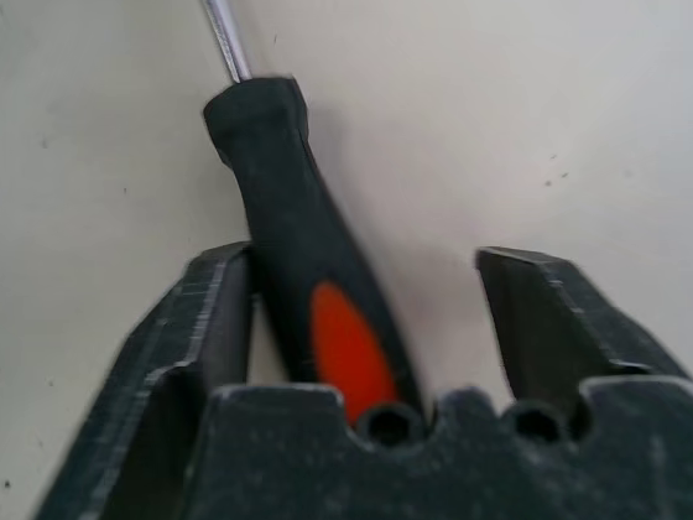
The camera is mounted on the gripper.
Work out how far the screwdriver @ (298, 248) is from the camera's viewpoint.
~94 mm
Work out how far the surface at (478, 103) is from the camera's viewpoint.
~115 mm
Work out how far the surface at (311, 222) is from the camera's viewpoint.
~95 mm
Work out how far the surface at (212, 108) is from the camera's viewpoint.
~99 mm
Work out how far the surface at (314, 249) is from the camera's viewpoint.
~94 mm
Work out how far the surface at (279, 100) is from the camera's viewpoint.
~99 mm
